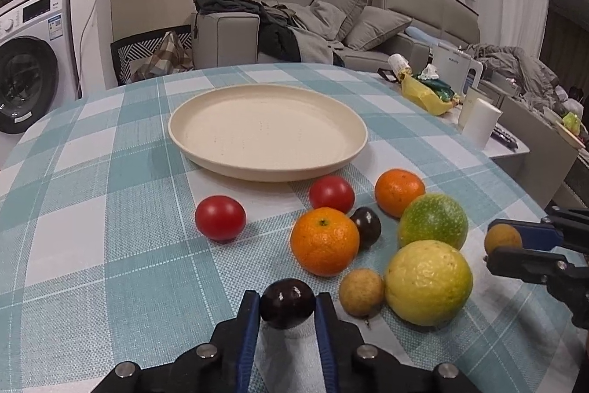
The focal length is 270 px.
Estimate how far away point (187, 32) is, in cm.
130.0
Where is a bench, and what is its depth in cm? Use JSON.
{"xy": [74, 261], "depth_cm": 14.5}
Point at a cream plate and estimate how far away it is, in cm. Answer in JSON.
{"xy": [268, 134], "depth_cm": 26.9}
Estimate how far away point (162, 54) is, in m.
1.236
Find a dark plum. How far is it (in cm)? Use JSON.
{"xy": [288, 309], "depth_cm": 11.3}
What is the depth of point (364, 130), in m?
0.248
